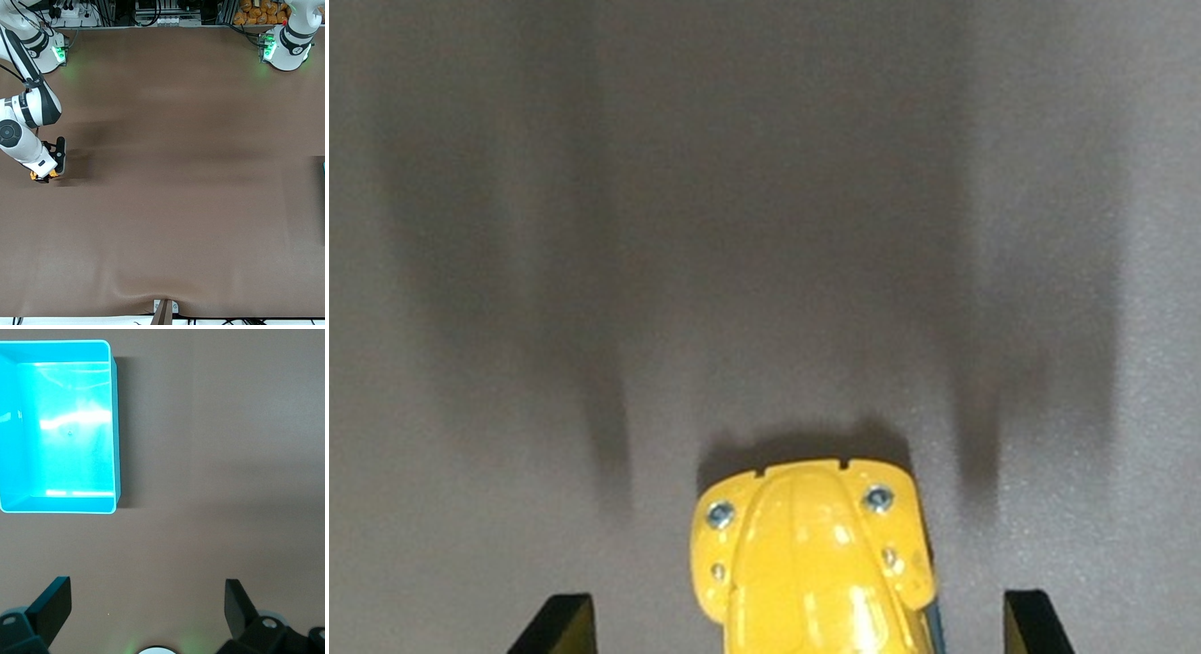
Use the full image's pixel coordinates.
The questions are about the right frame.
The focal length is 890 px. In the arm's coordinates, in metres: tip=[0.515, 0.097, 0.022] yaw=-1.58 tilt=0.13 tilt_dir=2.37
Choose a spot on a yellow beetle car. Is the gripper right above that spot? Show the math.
Yellow beetle car: at (823, 638)
Going straight down, the gripper lands at: (802, 618)
Error right in the picture ≈ 0.006 m
Error up in the picture ≈ 0.003 m
Picture right, in the arm's axes = (cos(yaw), sin(yaw)) = (cos(-1.58), sin(-1.58)) = (-0.009, -1.000)
Picture up, in the arm's axes = (-sin(yaw), cos(yaw)) = (1.000, -0.009)
Move = error right × picture right + error up × picture up = 0.006 × (-0.009, -1.000) + 0.003 × (1.000, -0.009) = (0.003, -0.006) m
Target = tip + move = (0.515, 0.097) + (0.003, -0.006) = (0.518, 0.091) m
Distance to move = √(0.003² + (-0.006)²) = 0.007 m
Lined up (within 0.02 m)? 0.007 < 0.02, so yes
